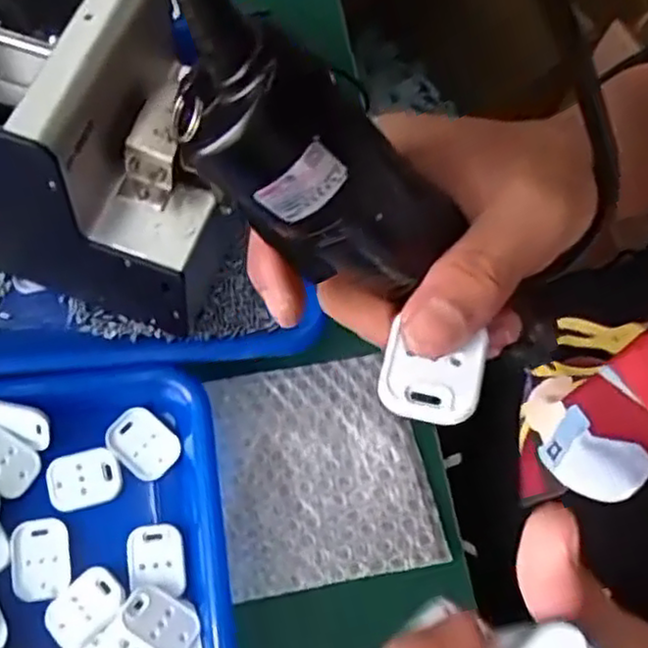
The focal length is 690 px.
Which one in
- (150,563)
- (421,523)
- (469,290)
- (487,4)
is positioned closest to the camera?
(469,290)

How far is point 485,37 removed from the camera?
5.740 ft

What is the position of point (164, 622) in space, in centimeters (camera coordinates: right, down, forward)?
(-7.9, 14.9, 32.5)

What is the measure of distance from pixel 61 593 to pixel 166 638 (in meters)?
0.061

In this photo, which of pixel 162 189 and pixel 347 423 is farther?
pixel 347 423

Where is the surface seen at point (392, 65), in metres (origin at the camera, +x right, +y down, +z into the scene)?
(0.111, -0.452, 1.290)

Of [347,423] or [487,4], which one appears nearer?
[347,423]

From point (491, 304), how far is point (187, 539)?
0.719 ft

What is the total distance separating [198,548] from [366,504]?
0.315 feet

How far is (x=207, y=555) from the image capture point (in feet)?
1.165

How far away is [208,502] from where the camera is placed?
0.367 meters

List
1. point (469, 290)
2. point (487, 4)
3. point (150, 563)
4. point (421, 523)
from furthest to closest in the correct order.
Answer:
point (487, 4) → point (421, 523) → point (150, 563) → point (469, 290)

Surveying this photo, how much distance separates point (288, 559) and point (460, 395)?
0.190m

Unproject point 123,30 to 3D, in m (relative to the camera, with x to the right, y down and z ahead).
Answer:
(-0.096, -0.138, 0.325)

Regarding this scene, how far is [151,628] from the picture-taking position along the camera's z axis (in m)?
0.320

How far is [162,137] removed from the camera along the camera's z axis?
333 mm

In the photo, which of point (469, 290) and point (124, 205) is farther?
point (124, 205)

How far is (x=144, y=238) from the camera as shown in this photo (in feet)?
1.097

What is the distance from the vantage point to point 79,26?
301 millimetres

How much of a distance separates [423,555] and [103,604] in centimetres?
17.1

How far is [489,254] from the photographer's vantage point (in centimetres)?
22.1

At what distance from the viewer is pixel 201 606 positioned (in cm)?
34.2

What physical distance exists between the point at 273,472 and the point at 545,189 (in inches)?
8.60
